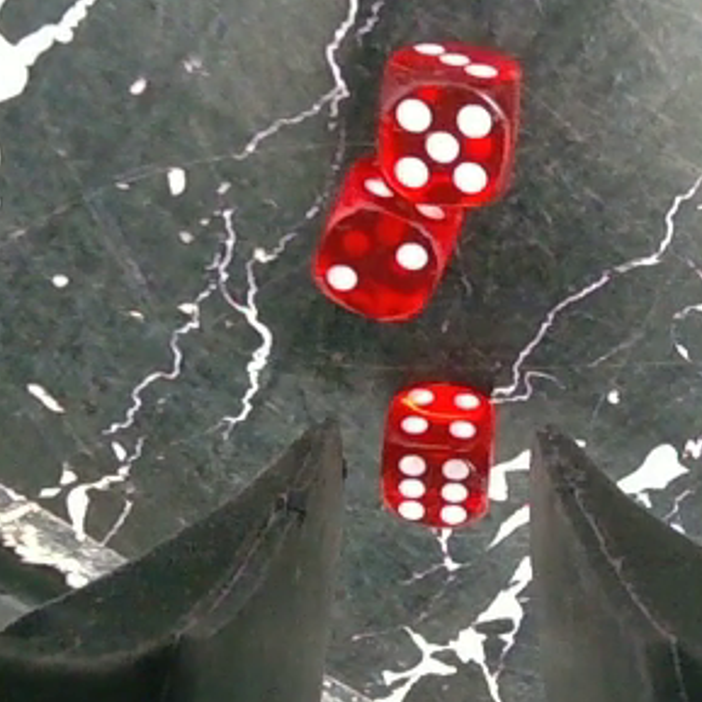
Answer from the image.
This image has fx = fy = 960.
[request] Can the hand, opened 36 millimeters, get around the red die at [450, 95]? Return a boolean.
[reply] True
